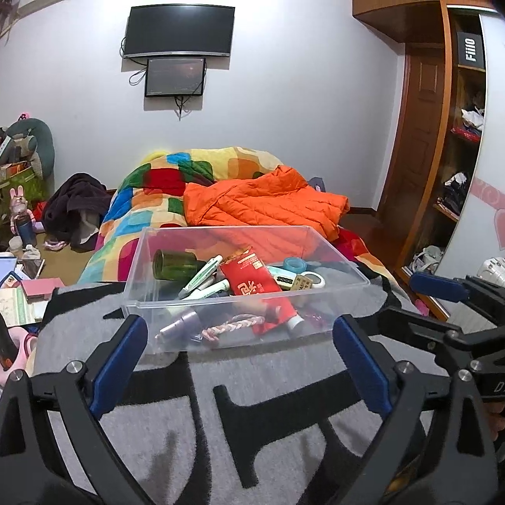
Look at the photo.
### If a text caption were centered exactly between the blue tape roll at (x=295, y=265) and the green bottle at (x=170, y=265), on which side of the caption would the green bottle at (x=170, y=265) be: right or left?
left

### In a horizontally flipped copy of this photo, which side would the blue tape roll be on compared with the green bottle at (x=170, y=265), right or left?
left

